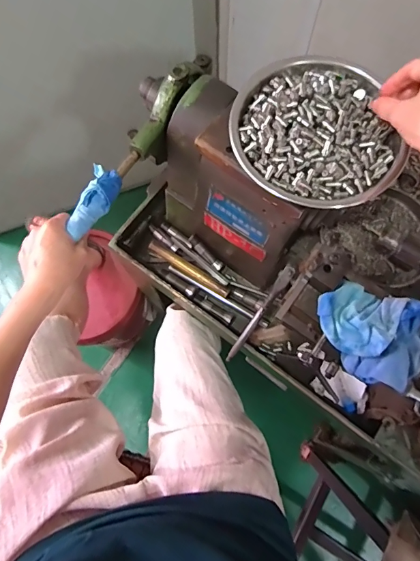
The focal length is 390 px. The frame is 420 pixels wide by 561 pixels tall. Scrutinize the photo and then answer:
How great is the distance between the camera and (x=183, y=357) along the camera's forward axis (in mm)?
636

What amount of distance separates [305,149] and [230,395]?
0.379m

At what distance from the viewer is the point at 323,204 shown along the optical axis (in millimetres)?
370

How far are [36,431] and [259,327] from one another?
0.370 m

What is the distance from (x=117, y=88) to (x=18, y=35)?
27.6 centimetres

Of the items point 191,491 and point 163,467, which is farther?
point 163,467

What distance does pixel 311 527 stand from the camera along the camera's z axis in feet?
3.320

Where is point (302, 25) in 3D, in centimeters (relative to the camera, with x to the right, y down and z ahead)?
(19.1, -52.8, 78.9)

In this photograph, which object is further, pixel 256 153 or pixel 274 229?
pixel 274 229

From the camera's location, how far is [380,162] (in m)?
0.377

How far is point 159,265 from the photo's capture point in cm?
69.3

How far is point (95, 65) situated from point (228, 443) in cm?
98.4

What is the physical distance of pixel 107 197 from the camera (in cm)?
46.7

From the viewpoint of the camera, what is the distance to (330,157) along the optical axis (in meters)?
0.372

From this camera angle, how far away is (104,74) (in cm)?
103.9

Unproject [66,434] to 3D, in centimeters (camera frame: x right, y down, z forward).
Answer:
(-19.8, 21.1, 54.3)

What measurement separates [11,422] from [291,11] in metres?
0.900

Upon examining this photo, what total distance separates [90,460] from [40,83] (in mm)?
941

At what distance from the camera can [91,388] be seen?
0.671m

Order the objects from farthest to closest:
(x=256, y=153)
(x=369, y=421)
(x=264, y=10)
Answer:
1. (x=264, y=10)
2. (x=369, y=421)
3. (x=256, y=153)

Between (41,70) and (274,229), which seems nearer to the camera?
(274,229)

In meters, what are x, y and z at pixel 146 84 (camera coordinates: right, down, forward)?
(-0.086, -0.269, 0.519)

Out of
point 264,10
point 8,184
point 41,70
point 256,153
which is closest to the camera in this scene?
point 256,153
